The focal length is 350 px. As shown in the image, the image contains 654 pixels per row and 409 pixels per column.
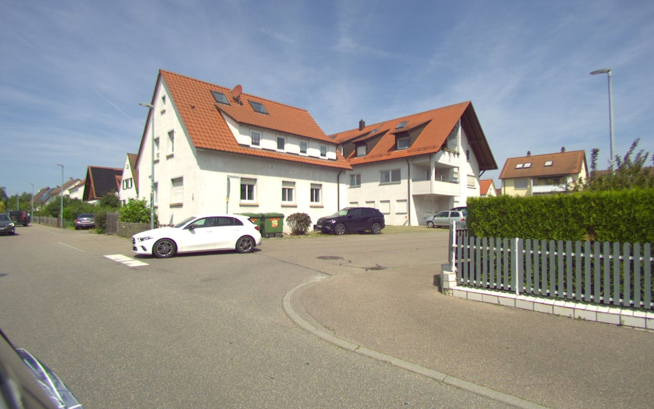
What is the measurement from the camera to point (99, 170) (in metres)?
60.2

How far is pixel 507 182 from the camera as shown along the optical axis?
177 feet

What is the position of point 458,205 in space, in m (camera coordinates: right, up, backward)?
(13.28, -0.08, -35.36)

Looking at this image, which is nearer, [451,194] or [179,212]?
[179,212]

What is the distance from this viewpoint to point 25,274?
847 centimetres

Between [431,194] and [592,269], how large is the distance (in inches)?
999

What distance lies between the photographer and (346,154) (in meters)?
37.3

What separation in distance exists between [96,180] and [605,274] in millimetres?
68820

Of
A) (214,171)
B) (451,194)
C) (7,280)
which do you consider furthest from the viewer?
(451,194)

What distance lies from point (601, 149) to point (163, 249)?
12088 mm

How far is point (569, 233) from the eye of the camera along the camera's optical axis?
17.3 ft

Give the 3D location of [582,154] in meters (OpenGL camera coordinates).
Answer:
(36.88, 6.98, -50.61)

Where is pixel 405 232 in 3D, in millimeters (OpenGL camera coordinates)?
(5572, -1953, -24888)

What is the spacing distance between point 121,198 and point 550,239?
53.2 metres

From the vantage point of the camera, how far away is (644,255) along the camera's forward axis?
183 inches

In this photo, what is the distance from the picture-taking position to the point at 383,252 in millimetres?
13541

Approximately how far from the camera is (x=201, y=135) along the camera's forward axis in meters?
17.8

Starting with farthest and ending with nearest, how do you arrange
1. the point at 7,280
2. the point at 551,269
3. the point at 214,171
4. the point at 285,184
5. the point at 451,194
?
the point at 451,194 → the point at 285,184 → the point at 214,171 → the point at 7,280 → the point at 551,269

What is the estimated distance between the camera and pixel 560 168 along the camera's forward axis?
50338 mm

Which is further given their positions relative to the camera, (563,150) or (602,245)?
(563,150)

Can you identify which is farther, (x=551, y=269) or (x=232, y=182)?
(x=232, y=182)

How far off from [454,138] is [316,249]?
2430 centimetres

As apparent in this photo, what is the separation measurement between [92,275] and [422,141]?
94.0 ft
